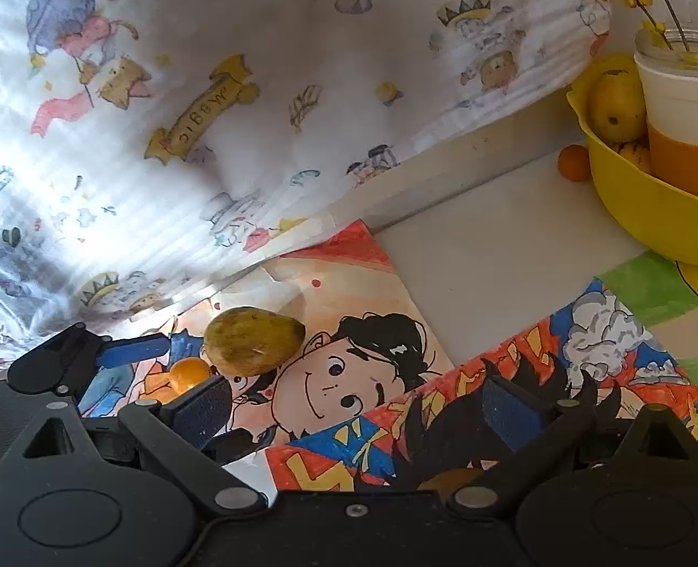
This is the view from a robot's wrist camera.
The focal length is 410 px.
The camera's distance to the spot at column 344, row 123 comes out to 261 mm.
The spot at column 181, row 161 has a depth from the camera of 205 mm.
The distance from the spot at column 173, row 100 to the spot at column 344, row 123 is 120 mm.
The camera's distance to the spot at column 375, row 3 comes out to 207 mm.
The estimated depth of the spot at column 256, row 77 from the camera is 194 mm.
